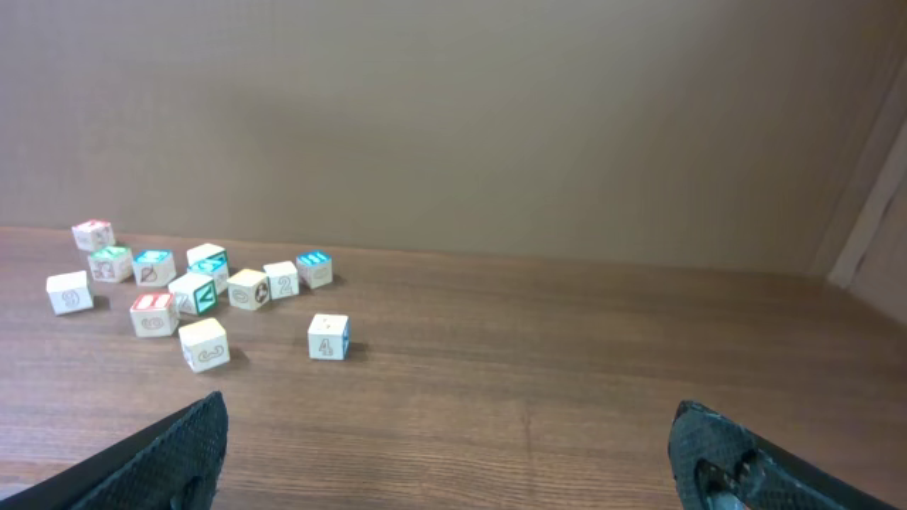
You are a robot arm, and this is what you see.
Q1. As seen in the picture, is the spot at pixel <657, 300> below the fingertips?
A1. no

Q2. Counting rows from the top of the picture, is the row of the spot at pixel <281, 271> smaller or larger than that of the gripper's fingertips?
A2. smaller

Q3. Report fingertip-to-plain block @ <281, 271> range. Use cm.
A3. 44.2 cm

